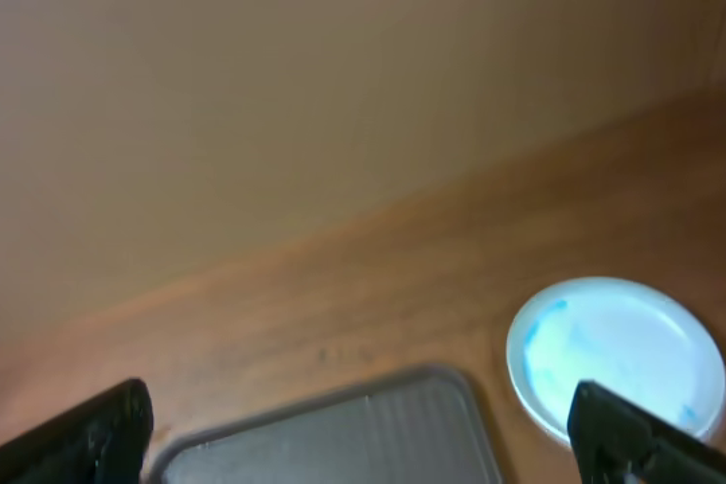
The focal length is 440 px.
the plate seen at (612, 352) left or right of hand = right
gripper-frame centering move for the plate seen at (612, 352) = 258 millimetres right, 221 millimetres down
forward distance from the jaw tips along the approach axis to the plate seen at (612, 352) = 289 millimetres
